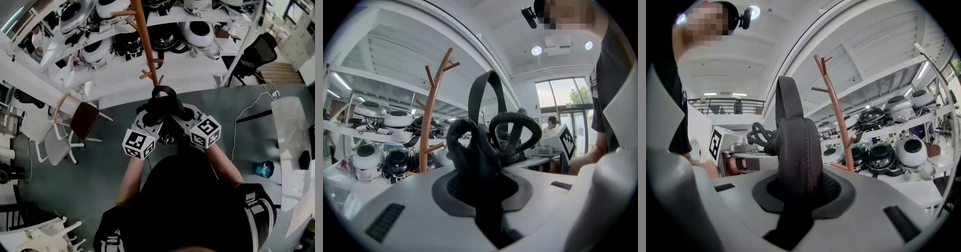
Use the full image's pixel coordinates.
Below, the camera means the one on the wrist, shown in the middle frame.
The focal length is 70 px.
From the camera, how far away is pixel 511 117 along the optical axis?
0.227ft

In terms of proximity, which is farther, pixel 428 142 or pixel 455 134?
pixel 428 142

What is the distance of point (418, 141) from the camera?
50.2 cm

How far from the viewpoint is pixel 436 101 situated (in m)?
0.729

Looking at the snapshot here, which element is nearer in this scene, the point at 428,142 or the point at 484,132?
the point at 484,132

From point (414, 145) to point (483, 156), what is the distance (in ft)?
2.180

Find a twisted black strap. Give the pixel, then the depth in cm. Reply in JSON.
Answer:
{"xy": [477, 162], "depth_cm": 7.9}

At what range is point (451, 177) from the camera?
6.6 centimetres

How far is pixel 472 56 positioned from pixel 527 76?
13.098 ft

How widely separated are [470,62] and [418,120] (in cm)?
124.3

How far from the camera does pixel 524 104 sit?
3.804 metres

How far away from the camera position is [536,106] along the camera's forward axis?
3.470 metres

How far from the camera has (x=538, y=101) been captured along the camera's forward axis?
340.1cm

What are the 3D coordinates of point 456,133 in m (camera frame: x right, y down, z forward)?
(-0.030, 0.009, 0.084)

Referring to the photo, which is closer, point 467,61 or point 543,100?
point 467,61

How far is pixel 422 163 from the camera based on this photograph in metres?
0.242

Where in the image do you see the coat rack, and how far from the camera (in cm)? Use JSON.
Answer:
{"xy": [425, 133], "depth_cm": 26.3}

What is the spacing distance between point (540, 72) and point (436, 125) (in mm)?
5073

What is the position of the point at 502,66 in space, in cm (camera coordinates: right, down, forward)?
(107.8, -313.4, 329.0)
